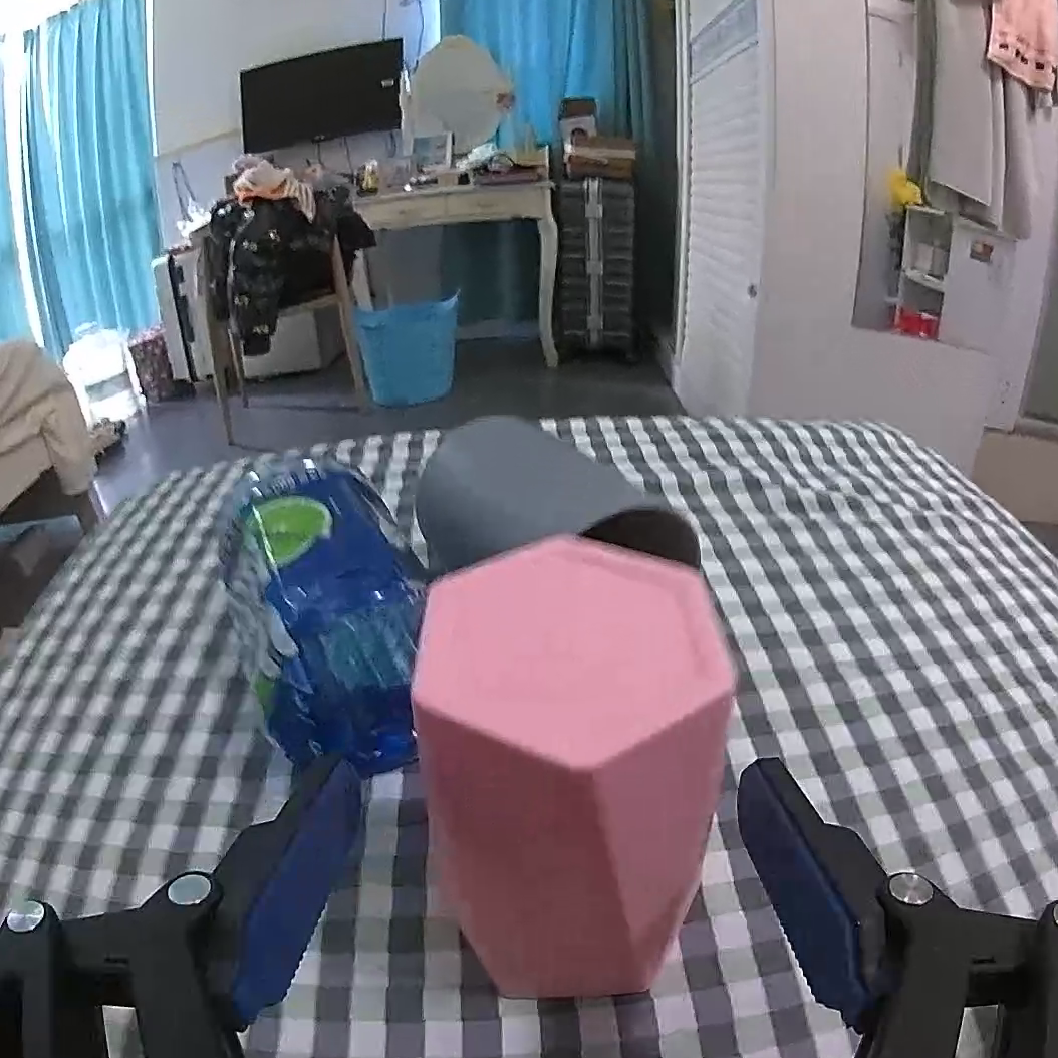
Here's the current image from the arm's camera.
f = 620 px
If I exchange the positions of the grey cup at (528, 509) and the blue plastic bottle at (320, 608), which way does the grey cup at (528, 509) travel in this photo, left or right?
left
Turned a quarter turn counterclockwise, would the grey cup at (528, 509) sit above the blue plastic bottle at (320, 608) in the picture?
yes
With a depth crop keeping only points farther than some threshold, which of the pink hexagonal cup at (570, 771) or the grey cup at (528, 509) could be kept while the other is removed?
the grey cup
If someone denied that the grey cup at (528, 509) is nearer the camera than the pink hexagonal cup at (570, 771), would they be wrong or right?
right
